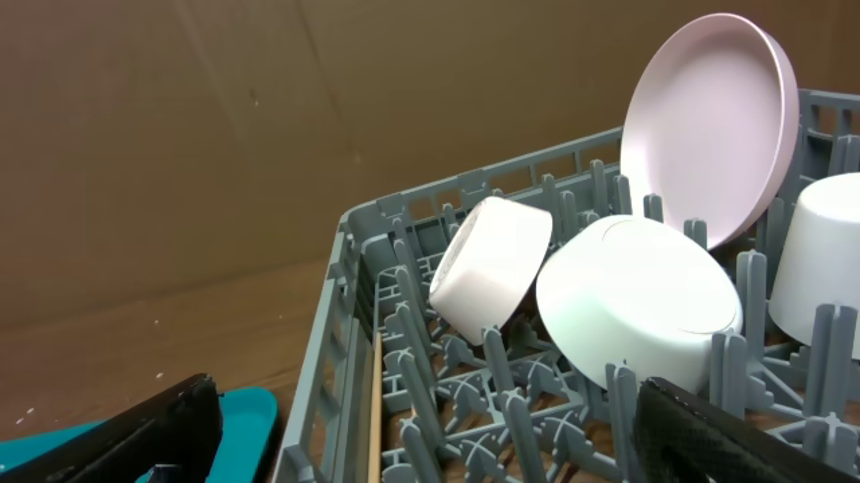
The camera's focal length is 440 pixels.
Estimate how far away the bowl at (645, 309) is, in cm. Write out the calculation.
Real size ~ 9.9 cm
Edge pixels: (553, 255), (708, 352)
Size in the image = sqrt((708 - 553)**2 + (352 - 255)**2) = 183 px
Distance from the camera = focal length * real size / size in the image = 440 * 9.9 / 183 = 23.8 cm
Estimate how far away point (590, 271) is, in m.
0.250
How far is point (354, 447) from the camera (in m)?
0.274
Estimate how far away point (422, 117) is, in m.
0.582
